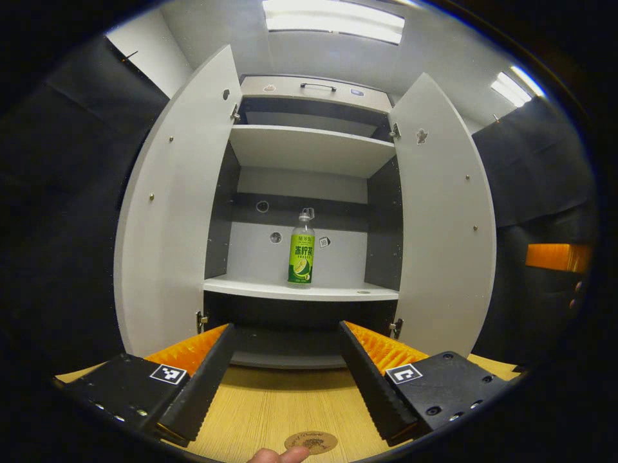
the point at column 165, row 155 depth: 7.3 in
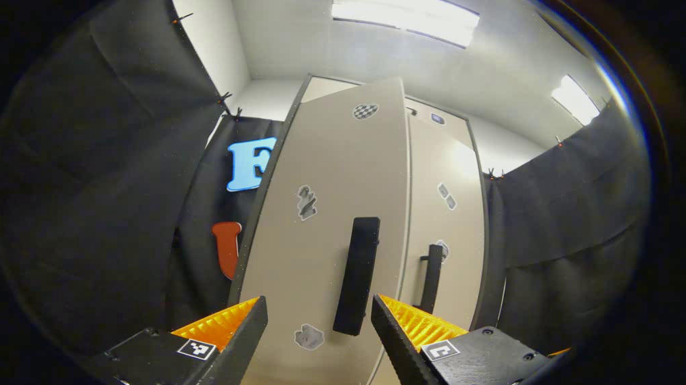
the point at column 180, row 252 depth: 31.8 in
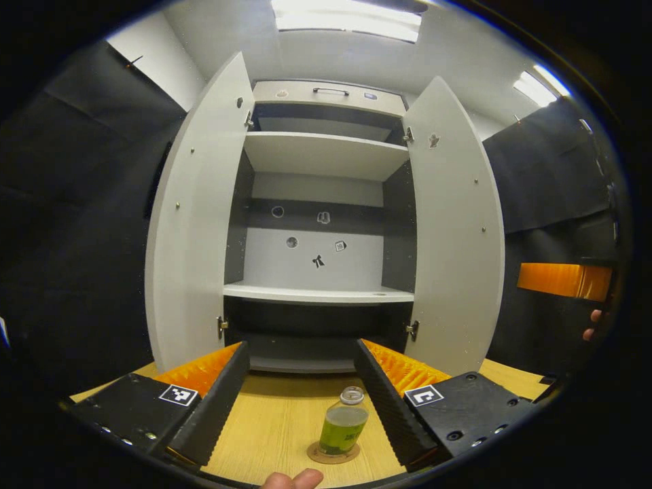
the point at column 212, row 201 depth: 14.2 in
